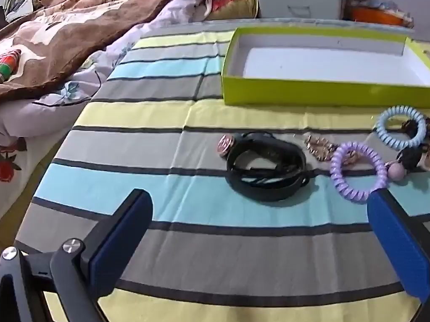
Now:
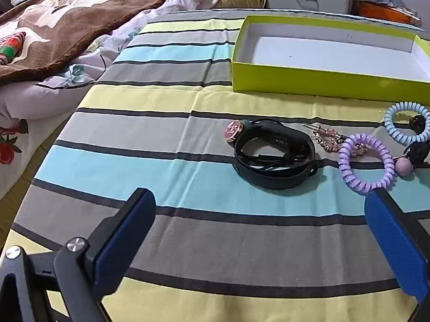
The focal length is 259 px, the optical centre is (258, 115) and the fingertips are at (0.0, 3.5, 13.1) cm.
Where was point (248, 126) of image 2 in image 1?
[239, 139]
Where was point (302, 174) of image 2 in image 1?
[294, 185]
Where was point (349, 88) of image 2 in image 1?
[340, 96]
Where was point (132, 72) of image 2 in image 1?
[125, 88]
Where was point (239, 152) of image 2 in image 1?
[232, 165]
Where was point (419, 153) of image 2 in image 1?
[411, 158]
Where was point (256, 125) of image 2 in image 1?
[247, 138]
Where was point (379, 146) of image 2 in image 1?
[371, 153]
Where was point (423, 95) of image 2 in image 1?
[415, 98]
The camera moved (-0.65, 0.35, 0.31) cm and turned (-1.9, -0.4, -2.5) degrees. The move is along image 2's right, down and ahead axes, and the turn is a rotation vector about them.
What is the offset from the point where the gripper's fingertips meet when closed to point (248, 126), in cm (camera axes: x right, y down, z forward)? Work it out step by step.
Same point in image 1: (239, 139)
Lens distortion: small
Without the rotation = (239, 139) rotated by (1.9, 0.4, 2.5) degrees = (240, 130)
Parallax in x = 240 - 248 = -8 px, too small to triangulate
Depth by eye ≈ 22.1 cm
Right of the camera = (x - centre x) * depth / focal length = (248 - 258) * 22.1 / 259 = -0.9 cm
Down from the camera = (y - centre y) * depth / focal length = (126 - 115) * 22.1 / 259 = 0.9 cm
Offset = (right, down, depth) - fingertips = (-0.9, 0.9, 22.1) - (0.0, 3.5, 13.1) = (-0.9, -2.6, 9.0) cm
If I closed now, would that point be between the fingertips? no
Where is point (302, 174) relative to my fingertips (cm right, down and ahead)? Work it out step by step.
Same point in image 1: (294, 185)
Lens distortion: small
Without the rotation = (294, 185) rotated by (1.9, 0.4, 2.5) degrees = (293, 177)
Parallax in x = 293 - 302 = -9 px, too small to triangulate
Depth by eye ≈ 18.2 cm
Right of the camera ≈ 3.1 cm
Down from the camera ≈ 4.3 cm
Offset = (right, down, depth) - fingertips = (3.1, 4.3, 18.2) - (0.0, 3.5, 13.1) = (3.1, 0.8, 5.1) cm
If I closed now, would that point be between the fingertips? no
